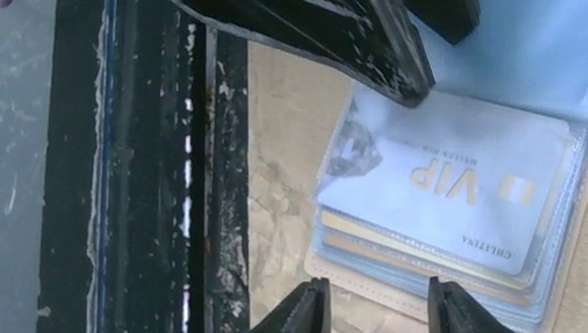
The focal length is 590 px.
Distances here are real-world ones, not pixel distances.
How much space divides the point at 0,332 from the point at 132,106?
160 mm

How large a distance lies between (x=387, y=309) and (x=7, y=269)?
0.25 metres

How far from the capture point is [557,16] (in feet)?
0.65

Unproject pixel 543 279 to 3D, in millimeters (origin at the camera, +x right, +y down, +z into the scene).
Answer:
(82, 37, 183)

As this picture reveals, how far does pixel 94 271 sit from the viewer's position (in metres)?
0.33

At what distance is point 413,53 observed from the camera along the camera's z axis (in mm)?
170

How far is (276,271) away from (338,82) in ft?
0.29

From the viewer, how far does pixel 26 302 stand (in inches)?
14.25

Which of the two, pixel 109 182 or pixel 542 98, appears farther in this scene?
pixel 109 182

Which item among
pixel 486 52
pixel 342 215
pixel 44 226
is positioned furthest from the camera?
pixel 44 226

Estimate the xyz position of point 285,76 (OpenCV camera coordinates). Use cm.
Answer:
(-0.3, -4.2, 27.9)

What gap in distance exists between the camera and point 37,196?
1.214ft

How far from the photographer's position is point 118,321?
1.045 feet

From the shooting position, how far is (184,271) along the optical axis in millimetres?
298

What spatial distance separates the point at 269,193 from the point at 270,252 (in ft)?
0.09

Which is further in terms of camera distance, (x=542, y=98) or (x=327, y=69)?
(x=327, y=69)

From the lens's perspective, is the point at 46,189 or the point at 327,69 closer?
the point at 327,69

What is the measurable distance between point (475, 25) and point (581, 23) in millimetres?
37

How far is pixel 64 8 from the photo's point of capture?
1.245 ft

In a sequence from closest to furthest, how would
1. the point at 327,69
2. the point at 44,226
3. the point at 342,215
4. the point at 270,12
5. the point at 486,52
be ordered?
the point at 270,12 < the point at 486,52 < the point at 342,215 < the point at 327,69 < the point at 44,226

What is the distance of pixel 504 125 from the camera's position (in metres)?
0.20

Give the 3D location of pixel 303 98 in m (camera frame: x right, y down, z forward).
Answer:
(0.005, -0.031, 0.271)

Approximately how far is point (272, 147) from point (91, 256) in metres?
0.13
